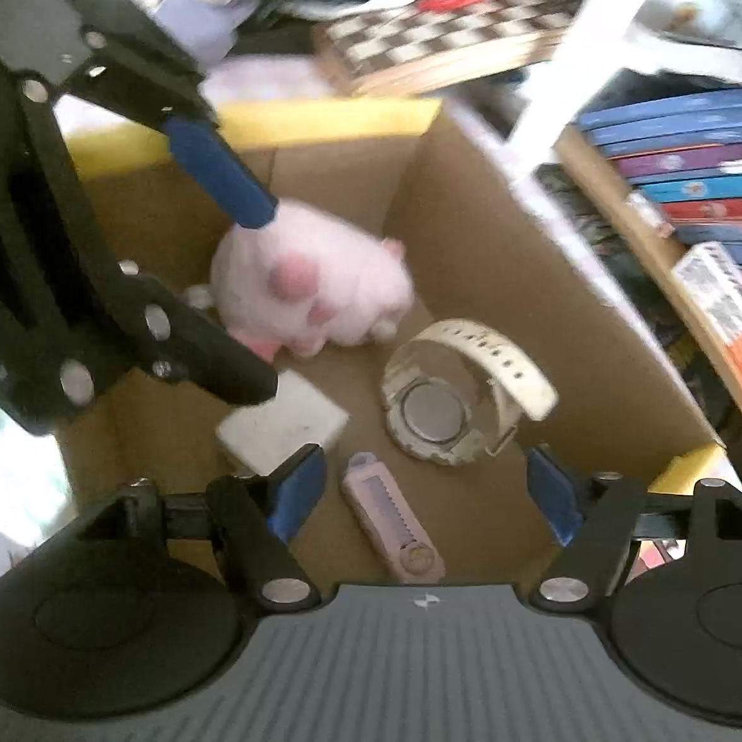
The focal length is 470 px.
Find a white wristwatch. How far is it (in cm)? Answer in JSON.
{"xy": [431, 417], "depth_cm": 24.8}
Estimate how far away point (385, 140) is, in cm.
24.5
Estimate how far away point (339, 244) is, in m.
0.217
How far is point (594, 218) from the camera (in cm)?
49.9
